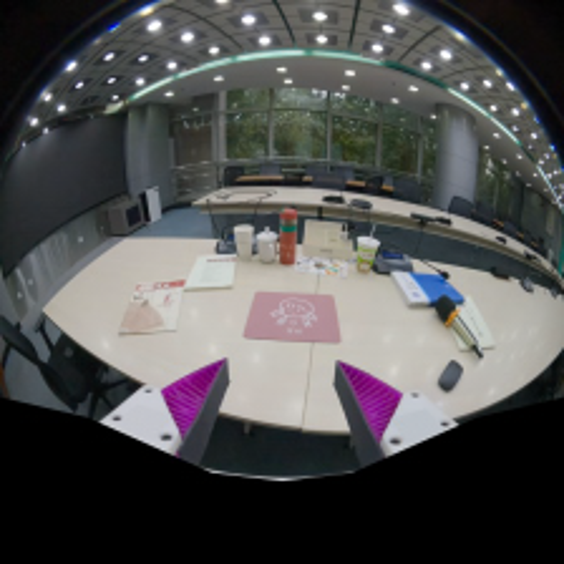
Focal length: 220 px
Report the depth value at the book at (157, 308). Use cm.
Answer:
Maybe 64.4 centimeters.
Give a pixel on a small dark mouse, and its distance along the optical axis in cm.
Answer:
(451, 376), 39.1 centimeters
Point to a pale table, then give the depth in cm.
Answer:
(253, 378), 45.8 centimeters
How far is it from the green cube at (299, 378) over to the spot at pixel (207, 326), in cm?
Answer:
I can't answer that: there isn't a green cube in the photo.
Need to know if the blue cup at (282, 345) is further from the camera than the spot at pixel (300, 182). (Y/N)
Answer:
I can't see the blue cup here.
